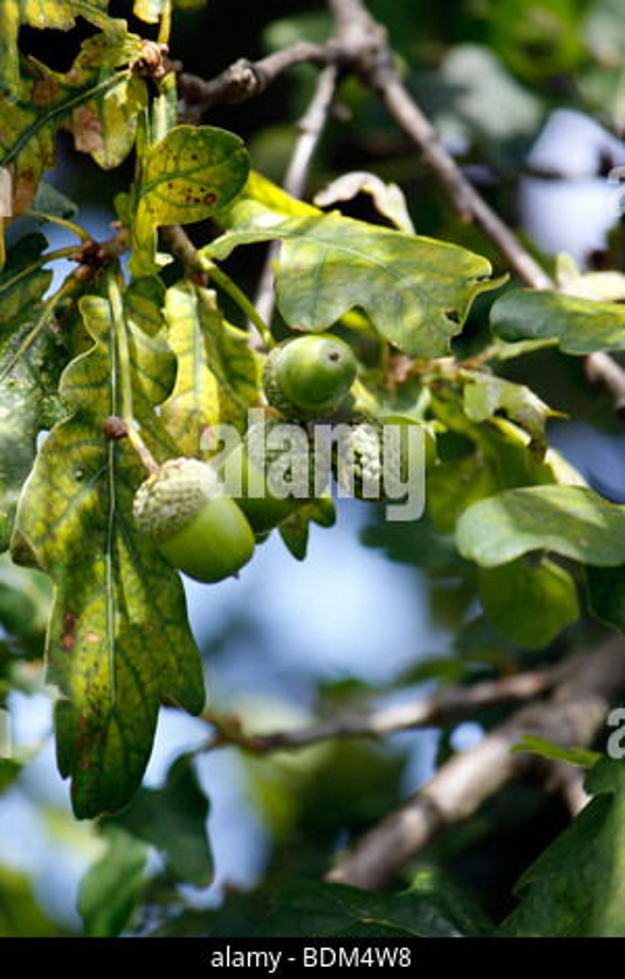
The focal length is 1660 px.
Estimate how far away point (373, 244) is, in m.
0.382
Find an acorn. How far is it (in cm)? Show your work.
Pixel: (194, 521)
Edge pixels: (155, 473), (236, 571)
Span in the image = sqrt((236 - 155)**2 + (571 - 473)**2) = 127 px
Physical span ~ 2.7 cm
Depth = focal length * physical span / span in the image = 1660 * 2.7 / 127 = 35.3 cm
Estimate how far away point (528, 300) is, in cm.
38.8
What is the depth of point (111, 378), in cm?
37.6
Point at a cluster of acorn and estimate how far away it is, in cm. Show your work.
Pixel: (255, 509)
Edge pixels: (169, 561), (348, 346)
Span in the image = sqrt((348 - 169)**2 + (561 - 346)**2) = 280 px
Physical span ~ 6.0 cm
Depth = focal length * physical span / span in the image = 1660 * 6.0 / 280 = 35.6 cm
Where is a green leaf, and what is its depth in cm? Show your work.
Pixel: (105, 580)
Edge pixels: (88, 296), (117, 809)
Span in the image = sqrt((117 - 88)**2 + (809 - 296)**2) = 514 px
Physical span ~ 11.4 cm
Depth = focal length * physical span / span in the image = 1660 * 11.4 / 514 = 36.8 cm
